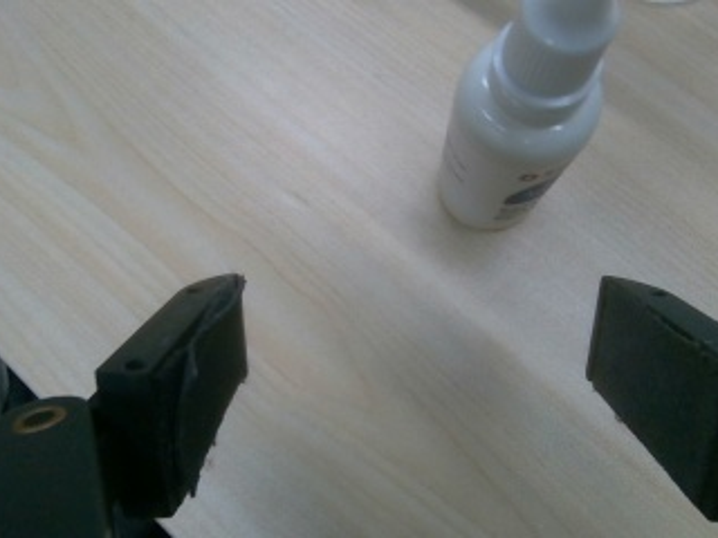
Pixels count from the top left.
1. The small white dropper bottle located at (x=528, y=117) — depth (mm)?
92 mm.
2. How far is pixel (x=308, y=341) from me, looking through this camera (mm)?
148 mm.
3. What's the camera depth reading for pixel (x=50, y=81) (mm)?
171 mm.
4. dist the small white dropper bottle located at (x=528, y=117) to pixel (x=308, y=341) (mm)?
89 mm.
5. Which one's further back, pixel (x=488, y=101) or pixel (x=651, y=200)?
Pixel (x=651, y=200).
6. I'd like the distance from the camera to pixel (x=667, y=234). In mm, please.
144 mm.
